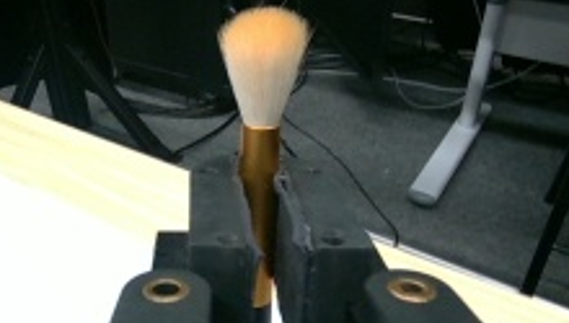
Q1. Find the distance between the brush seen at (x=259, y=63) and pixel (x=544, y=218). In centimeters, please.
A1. 142.0 cm

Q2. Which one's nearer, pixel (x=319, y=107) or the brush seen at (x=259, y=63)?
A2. The brush seen at (x=259, y=63)

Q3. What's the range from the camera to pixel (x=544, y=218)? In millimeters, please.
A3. 1374 mm

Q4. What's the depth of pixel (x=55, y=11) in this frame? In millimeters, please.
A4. 1401 mm

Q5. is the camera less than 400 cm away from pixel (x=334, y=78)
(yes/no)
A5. Yes

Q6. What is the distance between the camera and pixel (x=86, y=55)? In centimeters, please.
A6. 150.7 cm

